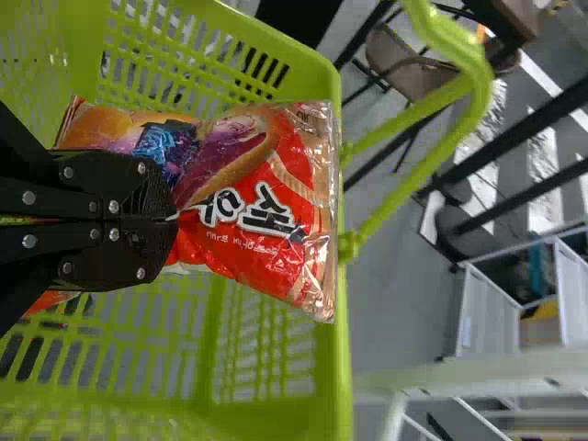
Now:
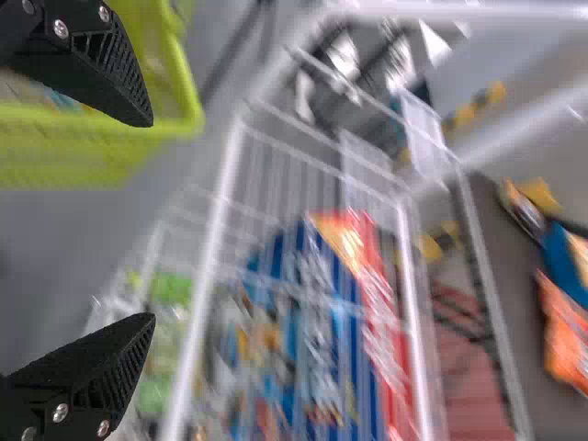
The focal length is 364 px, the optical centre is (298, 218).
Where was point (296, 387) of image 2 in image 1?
out of view
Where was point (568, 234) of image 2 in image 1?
out of view
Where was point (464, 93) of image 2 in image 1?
out of view
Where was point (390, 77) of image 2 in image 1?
[532, 209]
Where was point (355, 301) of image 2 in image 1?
out of view
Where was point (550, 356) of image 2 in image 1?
out of view
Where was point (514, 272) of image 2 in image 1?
out of view
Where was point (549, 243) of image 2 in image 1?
out of view
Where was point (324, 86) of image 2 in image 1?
[456, 209]
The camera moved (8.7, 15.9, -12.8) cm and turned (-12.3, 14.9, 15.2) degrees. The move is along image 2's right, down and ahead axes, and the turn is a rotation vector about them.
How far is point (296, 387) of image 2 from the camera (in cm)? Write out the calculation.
In image 1: out of view, so can't triangulate
Estimated depth ≈ 37.3 cm
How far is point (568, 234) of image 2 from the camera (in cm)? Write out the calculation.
In image 1: out of view, so can't triangulate
Estimated depth ≈ 115.6 cm
